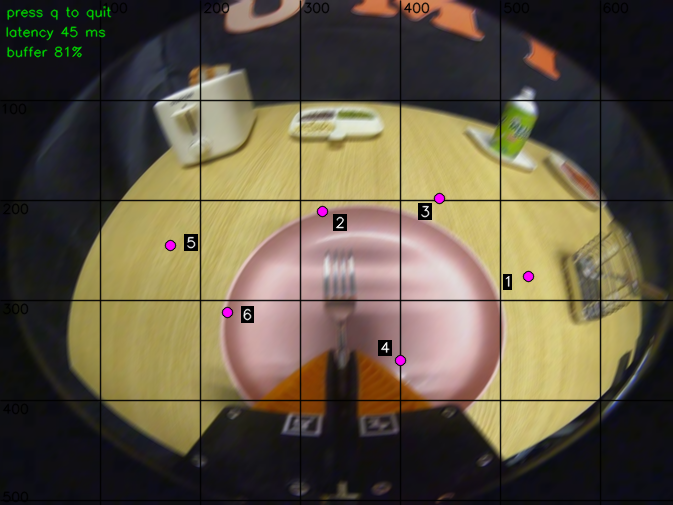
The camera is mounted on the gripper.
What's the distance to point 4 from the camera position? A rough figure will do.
roughly 6 in
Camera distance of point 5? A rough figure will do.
roughly 9 in
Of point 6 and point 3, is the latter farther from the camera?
yes
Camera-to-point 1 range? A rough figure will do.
roughly 7 in
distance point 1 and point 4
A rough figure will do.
roughly 7 in
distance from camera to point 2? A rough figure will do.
roughly 8 in
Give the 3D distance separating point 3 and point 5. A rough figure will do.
roughly 13 in
